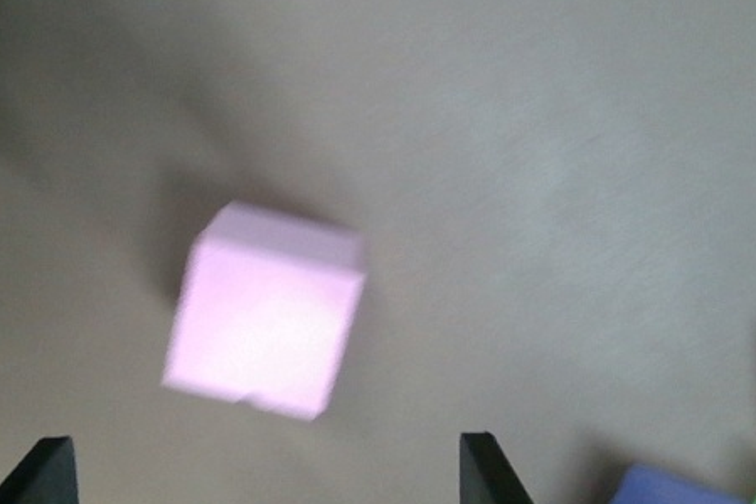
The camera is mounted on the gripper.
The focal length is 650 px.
the pink foam cube @ (265, 331) ahead of fingertips along the approach axis (cm)	8
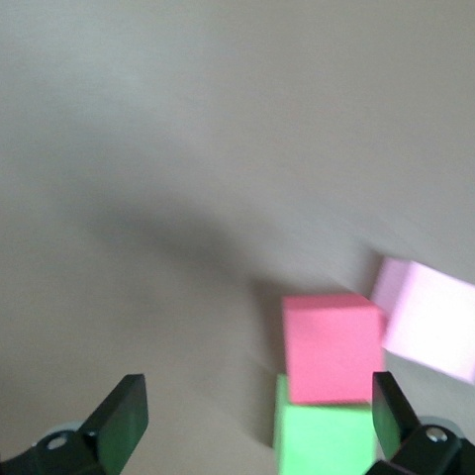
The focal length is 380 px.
the green cube @ (325, 436) ahead of fingertips along the approach axis (cm)	6
